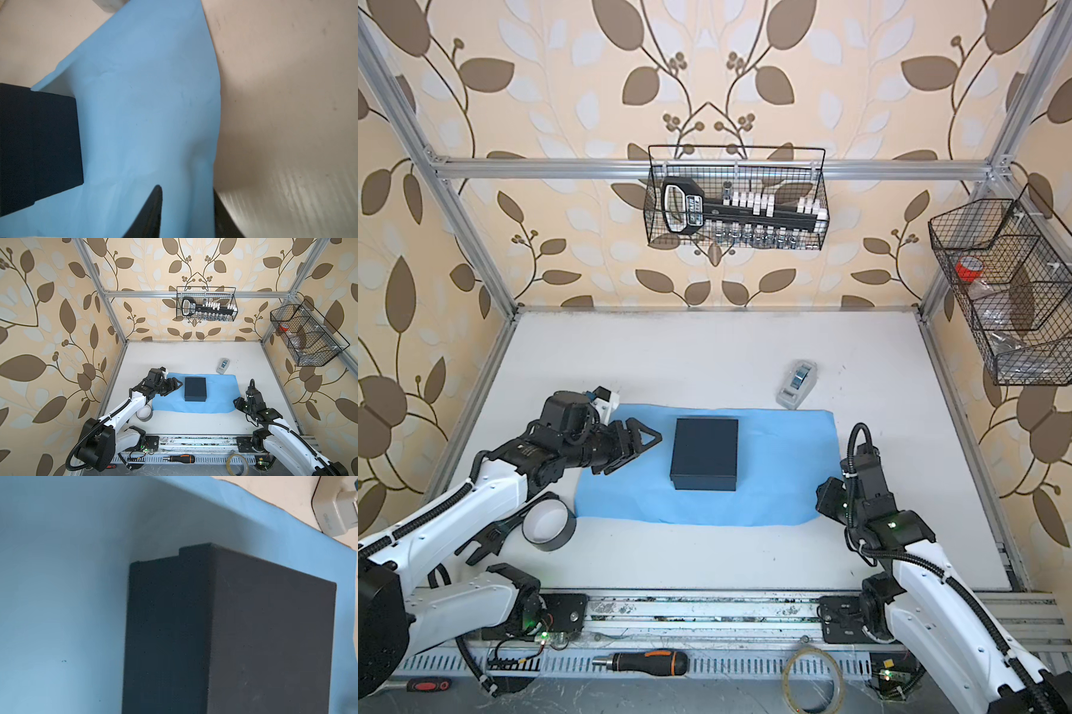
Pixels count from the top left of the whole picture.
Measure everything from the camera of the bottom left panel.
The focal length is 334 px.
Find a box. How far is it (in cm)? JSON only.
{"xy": [228, 688], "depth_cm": 16.5}
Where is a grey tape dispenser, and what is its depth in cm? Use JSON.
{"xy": [355, 481], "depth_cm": 36.1}
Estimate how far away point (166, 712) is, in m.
0.173
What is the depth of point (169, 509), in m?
0.224
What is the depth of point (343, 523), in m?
0.365
